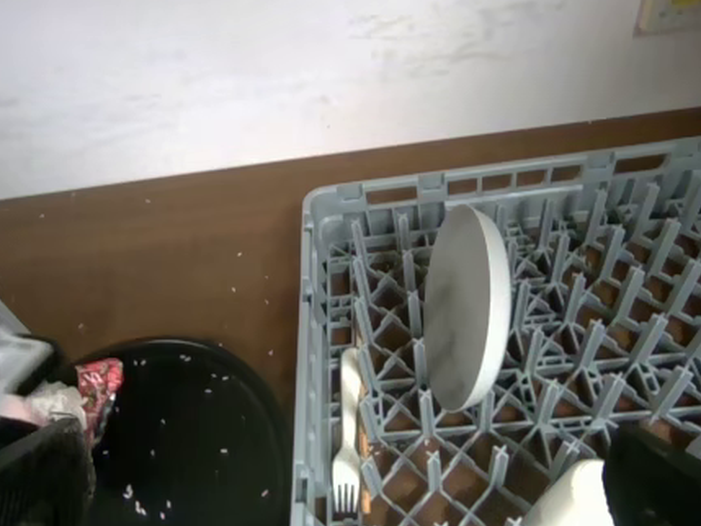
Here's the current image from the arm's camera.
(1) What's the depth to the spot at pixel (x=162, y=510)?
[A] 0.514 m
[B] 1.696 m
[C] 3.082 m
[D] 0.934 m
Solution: [A] 0.514 m
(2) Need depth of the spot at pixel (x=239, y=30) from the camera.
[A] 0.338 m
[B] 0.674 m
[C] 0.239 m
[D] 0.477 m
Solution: [B] 0.674 m
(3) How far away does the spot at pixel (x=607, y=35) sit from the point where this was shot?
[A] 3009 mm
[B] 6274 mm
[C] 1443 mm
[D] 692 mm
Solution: [D] 692 mm
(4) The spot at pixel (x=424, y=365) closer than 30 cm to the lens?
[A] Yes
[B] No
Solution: [B] No
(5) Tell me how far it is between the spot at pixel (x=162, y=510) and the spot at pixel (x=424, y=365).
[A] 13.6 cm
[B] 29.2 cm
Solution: [B] 29.2 cm
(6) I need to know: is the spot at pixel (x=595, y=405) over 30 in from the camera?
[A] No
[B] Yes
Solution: [A] No
